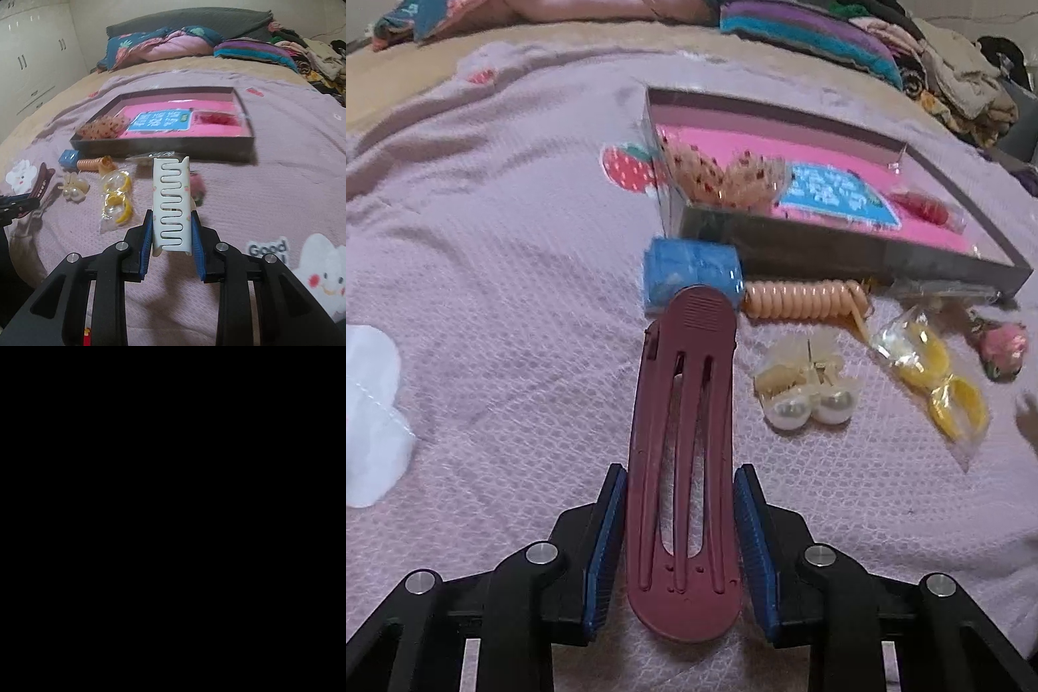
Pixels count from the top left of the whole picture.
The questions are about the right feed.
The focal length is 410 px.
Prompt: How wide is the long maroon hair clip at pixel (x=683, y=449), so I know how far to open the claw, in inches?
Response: It measures about 1.2 in.

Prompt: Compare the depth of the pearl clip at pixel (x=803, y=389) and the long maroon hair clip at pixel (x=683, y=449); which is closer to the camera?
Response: The long maroon hair clip is nearer the lens.

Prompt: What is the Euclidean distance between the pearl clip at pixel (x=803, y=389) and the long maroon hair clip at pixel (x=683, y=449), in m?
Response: Somewhere around 0.070 m.

